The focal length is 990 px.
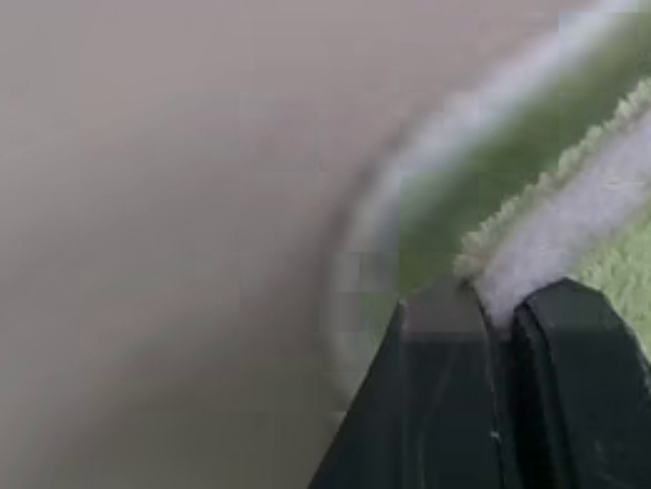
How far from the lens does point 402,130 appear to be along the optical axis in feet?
0.575

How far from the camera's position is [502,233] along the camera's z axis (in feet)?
0.305

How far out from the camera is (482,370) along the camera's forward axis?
0.074 m

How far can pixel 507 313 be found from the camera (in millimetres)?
84

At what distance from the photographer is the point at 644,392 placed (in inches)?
2.77

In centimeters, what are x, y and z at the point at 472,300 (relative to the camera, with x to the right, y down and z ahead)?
(1.2, 0.5, 8.2)

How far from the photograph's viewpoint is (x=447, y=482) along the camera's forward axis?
6.5cm

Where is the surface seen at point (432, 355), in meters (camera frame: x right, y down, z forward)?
(0.008, 0.008, 0.075)

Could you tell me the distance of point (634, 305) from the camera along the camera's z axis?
98 mm

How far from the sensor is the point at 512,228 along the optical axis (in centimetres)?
9.5

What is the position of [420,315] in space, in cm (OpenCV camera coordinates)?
(0.8, 0.6, 8.0)

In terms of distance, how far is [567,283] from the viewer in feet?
0.279
